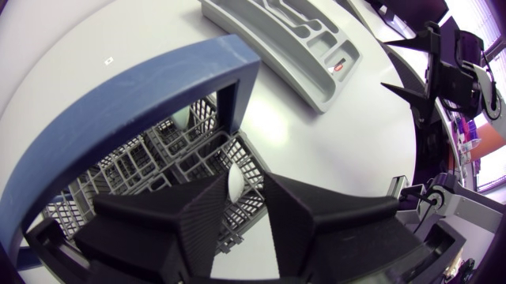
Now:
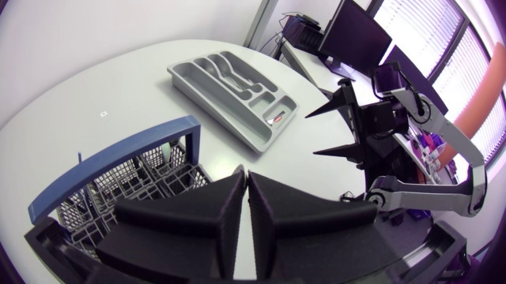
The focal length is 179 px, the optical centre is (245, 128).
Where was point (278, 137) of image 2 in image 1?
[341, 92]
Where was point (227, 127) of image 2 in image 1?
[278, 72]
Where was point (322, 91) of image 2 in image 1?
[379, 42]
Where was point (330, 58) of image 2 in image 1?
[383, 8]
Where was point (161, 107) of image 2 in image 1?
[187, 44]
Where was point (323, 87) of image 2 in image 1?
[380, 38]
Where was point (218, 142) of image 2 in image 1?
[266, 92]
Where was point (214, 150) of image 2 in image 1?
[261, 103]
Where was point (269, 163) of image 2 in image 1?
[328, 128]
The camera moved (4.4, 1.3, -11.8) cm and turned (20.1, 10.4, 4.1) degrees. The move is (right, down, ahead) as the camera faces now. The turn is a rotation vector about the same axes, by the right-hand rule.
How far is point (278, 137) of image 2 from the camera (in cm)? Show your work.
Match in image 1: (341, 92)
Lens distortion: too large to triangulate
Depth: about 51.1 cm
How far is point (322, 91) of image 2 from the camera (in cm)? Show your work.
Match in image 1: (379, 42)
Lens distortion: too large to triangulate
Depth: about 89.0 cm
